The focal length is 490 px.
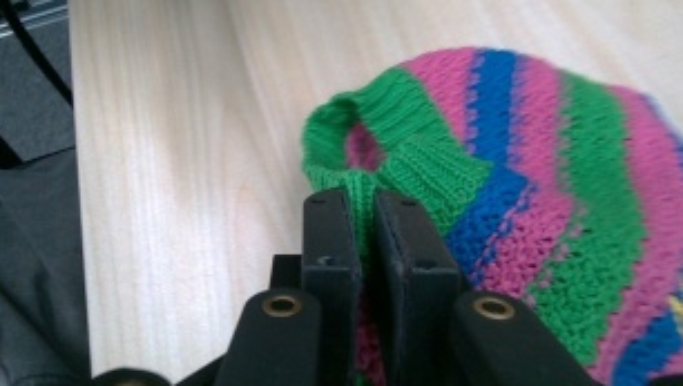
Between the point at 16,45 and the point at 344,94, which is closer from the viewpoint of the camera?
the point at 344,94

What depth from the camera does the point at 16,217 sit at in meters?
0.298

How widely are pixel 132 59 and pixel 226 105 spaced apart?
0.189 ft

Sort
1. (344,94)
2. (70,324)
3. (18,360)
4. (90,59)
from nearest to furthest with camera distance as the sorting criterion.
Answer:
(344,94)
(90,59)
(18,360)
(70,324)

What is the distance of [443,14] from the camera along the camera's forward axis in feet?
0.712

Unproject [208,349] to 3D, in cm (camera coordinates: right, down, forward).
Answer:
(-4.7, 5.5, 16.8)

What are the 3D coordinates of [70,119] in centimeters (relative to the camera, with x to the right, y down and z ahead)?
(-58.2, -15.8, 100.2)

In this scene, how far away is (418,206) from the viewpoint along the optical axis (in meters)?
0.096

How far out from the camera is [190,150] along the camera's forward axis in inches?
7.92

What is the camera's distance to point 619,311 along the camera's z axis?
3.75 inches

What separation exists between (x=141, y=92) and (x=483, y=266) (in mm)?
178

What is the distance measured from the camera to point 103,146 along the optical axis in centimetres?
20.6

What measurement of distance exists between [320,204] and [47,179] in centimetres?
29.3

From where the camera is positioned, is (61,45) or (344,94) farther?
(61,45)

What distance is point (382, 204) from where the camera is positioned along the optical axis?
0.098 metres

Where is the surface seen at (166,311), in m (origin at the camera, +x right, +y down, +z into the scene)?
(-0.065, 0.044, 0.175)

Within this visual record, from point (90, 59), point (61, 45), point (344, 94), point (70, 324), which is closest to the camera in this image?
point (344, 94)

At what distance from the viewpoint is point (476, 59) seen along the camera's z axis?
170mm

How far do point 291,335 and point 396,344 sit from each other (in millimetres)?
22

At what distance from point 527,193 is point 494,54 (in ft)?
0.268

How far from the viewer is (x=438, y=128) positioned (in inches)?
6.31

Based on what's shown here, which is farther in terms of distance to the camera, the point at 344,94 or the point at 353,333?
the point at 344,94

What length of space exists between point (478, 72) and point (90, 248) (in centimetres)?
16.1
